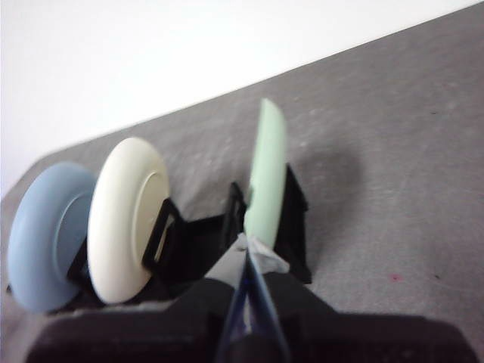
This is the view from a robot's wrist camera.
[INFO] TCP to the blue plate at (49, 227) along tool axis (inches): 9.1
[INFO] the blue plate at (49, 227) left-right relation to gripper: left
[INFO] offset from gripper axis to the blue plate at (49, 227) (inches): left: 8.9 and down: 4.7
